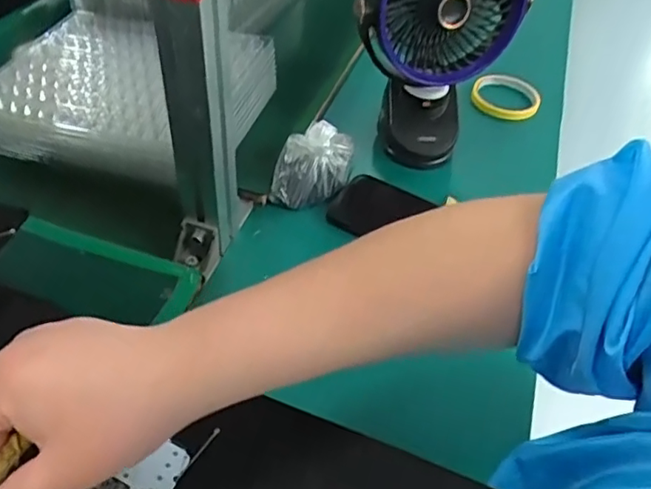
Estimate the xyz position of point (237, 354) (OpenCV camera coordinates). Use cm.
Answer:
(-4.3, 5.3, 27.5)

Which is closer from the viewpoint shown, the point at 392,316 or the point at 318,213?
the point at 392,316

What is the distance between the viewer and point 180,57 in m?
0.41

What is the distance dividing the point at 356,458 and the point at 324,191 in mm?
311

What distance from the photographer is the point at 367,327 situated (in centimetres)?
28.9

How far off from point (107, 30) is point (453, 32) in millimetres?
428

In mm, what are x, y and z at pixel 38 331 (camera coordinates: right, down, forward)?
(-137, 42, 265)

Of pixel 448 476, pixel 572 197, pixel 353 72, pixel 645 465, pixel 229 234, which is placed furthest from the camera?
pixel 353 72

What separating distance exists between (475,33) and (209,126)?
0.33 meters

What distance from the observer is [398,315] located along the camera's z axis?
29.1 centimetres

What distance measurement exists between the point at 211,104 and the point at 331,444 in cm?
26.2

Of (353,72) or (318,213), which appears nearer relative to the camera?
(318,213)

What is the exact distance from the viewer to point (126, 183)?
1.880 feet

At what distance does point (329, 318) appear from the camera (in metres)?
0.29

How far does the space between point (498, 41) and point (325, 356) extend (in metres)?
0.45

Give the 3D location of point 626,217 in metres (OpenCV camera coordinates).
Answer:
(0.138, -0.012, 0.272)

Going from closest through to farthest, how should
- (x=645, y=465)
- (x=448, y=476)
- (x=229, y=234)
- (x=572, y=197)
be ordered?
(x=645, y=465), (x=572, y=197), (x=448, y=476), (x=229, y=234)

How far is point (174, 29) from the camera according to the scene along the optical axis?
39.4 cm

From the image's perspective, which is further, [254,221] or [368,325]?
[254,221]

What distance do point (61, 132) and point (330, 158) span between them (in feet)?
0.92

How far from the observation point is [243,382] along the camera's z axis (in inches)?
10.73

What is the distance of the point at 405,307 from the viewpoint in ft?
0.96

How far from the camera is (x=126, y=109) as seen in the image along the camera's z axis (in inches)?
23.79
